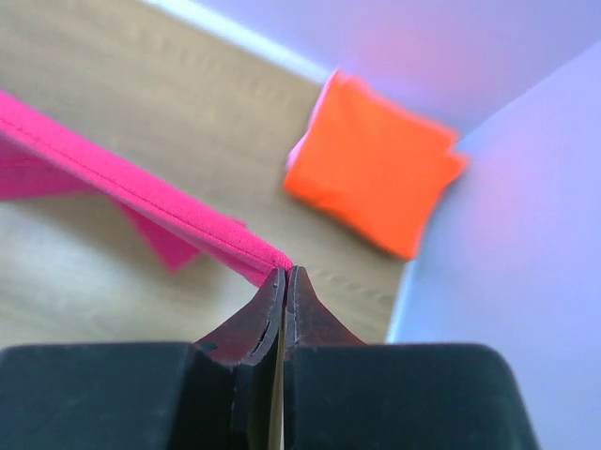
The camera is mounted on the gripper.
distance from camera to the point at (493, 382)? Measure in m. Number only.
0.032

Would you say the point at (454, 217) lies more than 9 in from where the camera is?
Yep

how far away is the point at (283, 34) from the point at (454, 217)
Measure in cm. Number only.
37.6

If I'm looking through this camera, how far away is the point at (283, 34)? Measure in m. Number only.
0.561

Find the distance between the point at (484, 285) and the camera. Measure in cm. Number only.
43.0

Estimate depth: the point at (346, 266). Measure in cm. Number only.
53.4

